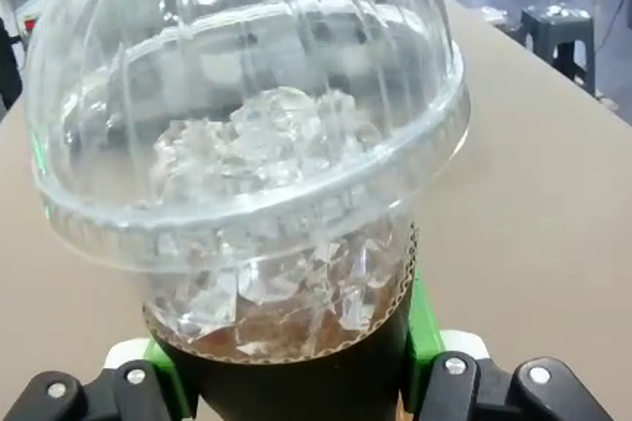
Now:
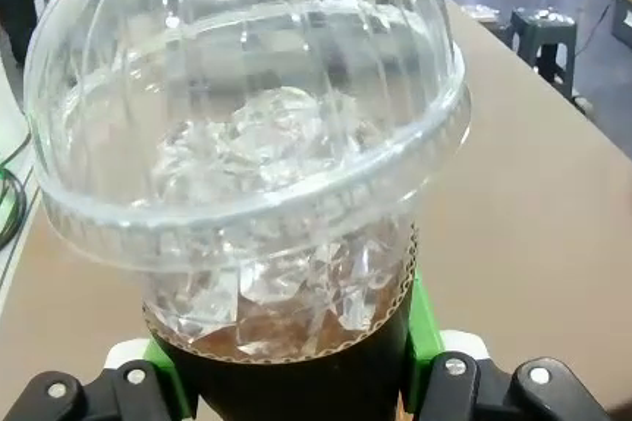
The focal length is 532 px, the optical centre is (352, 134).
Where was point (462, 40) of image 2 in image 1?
[463, 40]
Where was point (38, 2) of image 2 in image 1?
[16, 46]
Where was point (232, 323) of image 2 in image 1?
moved
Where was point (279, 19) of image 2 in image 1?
moved
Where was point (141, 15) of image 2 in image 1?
moved
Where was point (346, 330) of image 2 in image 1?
moved
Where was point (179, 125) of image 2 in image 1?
moved
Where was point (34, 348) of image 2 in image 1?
out of view
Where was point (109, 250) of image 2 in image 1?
on the gripper
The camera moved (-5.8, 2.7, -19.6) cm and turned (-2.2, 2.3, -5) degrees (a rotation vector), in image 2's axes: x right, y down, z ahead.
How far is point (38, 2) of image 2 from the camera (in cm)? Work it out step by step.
Match in image 1: (16, 46)
Lens distortion: too large to triangulate
Depth ≈ 214.5 cm
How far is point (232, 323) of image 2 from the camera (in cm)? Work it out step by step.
Match in image 1: it moved, so can't triangulate
Depth ≈ 8.8 cm
